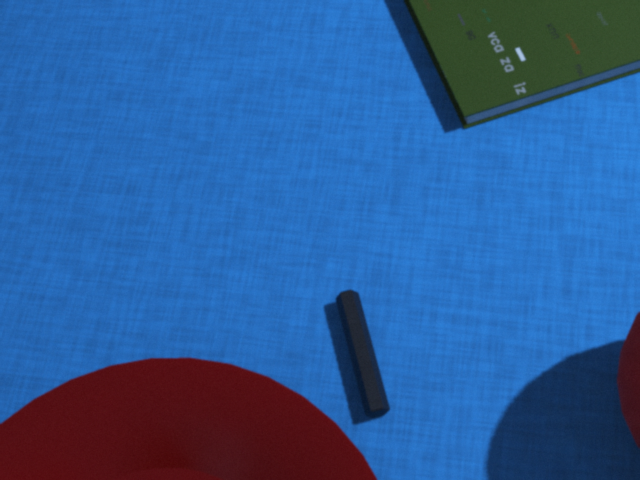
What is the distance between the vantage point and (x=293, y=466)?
358mm

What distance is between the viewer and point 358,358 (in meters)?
0.378

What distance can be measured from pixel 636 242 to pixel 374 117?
120 mm

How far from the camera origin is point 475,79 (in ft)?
1.409

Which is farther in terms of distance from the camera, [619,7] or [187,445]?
[619,7]

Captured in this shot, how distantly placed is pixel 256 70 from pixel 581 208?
0.508 ft

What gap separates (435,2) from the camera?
45.1 cm

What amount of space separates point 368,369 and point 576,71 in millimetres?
156

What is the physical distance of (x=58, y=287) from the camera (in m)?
0.415

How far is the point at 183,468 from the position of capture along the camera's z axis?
370 millimetres

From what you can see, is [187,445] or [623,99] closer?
[187,445]

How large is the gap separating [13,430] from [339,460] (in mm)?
120

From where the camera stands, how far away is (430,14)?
44.8cm

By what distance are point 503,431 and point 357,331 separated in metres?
0.064

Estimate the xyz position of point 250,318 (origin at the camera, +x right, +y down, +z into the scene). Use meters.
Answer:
(-0.027, 0.031, 0.399)

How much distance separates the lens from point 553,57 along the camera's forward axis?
16.94 inches

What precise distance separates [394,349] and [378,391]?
2.2cm

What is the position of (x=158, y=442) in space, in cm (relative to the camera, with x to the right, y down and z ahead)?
(-5.9, 7.3, 37.1)

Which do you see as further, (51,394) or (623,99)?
(623,99)

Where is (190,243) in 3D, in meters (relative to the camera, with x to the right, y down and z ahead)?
(-0.053, 0.001, 0.418)

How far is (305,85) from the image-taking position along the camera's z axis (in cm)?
45.0
